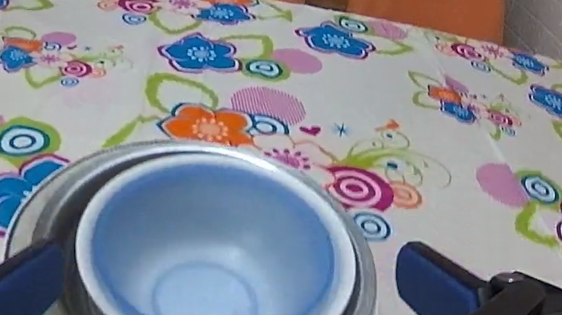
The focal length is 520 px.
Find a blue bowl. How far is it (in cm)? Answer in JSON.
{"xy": [214, 258], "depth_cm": 25.2}
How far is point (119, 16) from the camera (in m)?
0.54
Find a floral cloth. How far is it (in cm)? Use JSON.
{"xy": [479, 151], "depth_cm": 41.7}
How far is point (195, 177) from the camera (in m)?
0.24
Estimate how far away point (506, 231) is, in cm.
33.3
